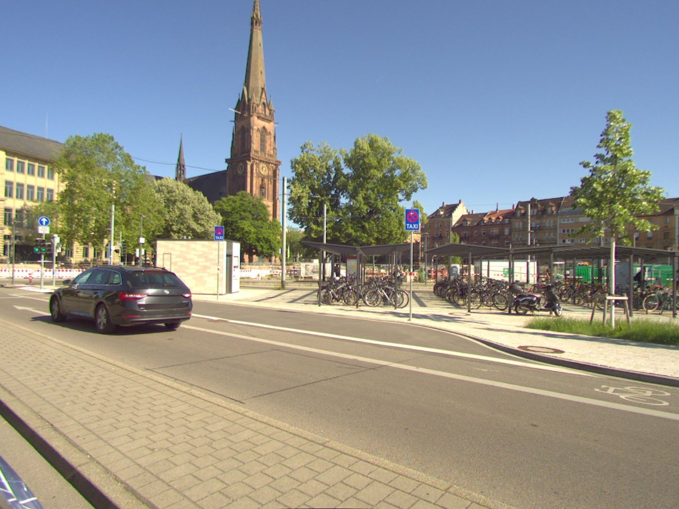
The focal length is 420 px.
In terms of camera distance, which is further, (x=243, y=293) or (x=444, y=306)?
(x=243, y=293)

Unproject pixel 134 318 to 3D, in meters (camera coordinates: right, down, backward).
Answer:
(-4.18, 1.26, -8.51)

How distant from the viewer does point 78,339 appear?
26.8ft

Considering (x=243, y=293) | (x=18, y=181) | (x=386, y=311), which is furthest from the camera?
(x=18, y=181)

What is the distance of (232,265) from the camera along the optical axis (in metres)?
23.4

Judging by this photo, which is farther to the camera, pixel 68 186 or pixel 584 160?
pixel 68 186

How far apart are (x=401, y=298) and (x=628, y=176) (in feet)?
28.3

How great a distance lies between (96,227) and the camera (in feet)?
193

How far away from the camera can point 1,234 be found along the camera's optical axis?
6584 cm

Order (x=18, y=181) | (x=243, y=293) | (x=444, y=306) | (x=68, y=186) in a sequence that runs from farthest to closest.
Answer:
(x=18, y=181)
(x=68, y=186)
(x=243, y=293)
(x=444, y=306)

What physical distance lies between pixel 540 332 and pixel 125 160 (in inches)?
2636

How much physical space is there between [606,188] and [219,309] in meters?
12.8

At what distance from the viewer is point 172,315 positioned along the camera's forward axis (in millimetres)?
8888

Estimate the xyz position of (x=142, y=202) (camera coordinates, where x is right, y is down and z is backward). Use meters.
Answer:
(-32.06, -8.16, -68.21)

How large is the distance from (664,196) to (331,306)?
11.4 meters

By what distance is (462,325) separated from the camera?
1173cm

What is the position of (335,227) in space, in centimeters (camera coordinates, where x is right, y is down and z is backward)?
(-60, -365, -6040)

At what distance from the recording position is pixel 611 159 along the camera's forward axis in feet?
38.7

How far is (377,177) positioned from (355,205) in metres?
4.60

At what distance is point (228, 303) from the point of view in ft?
58.5

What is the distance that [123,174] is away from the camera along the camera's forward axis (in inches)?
2481

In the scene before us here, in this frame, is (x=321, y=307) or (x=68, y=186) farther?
(x=68, y=186)

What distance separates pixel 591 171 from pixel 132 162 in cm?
6634
